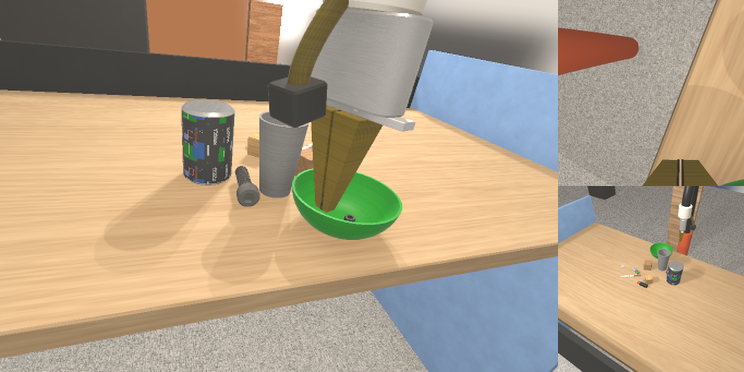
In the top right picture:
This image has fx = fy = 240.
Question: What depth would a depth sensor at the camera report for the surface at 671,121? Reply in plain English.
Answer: I'd say 18.2 cm.

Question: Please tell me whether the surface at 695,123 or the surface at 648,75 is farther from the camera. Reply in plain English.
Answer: Looks like the surface at 648,75.

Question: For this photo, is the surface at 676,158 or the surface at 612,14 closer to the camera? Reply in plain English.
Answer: The surface at 676,158, by the look of it.

